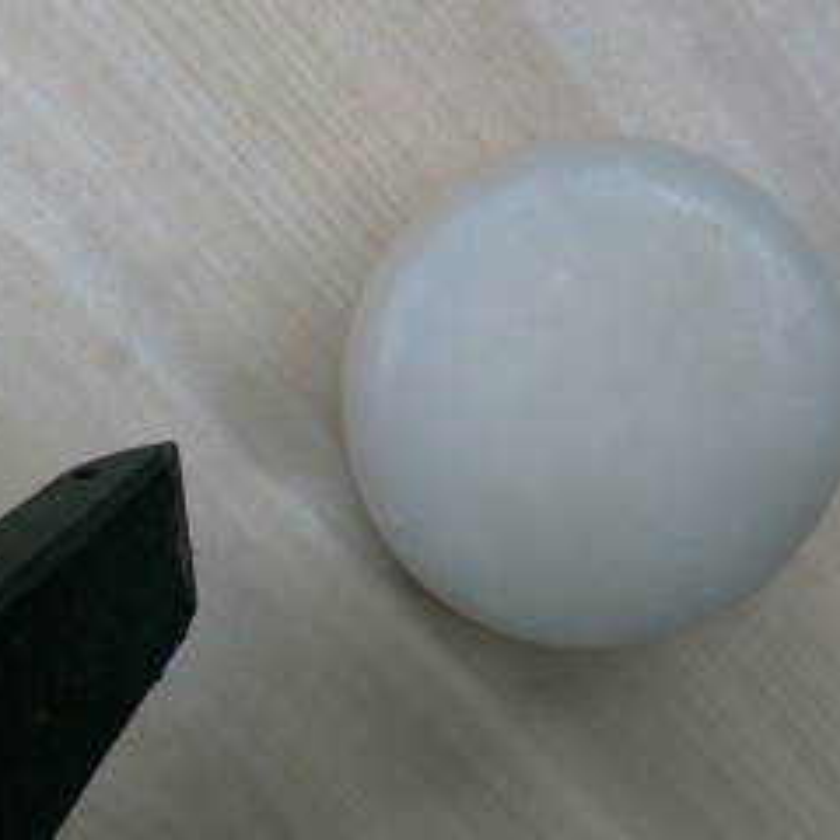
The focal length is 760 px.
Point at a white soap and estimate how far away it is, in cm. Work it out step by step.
Location: (600, 386)
Opposite edges: (413, 578), (780, 212)
Span in the image = √((780 − 413)² + (578 − 212)²) = 518 px
Actual span ≈ 6.5 cm
Distance from the camera = focal length × actual span ÷ span in the image = 760 × 6.5 ÷ 518 = 9.5 cm
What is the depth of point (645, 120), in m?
0.119
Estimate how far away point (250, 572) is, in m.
0.130
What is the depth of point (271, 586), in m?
0.131
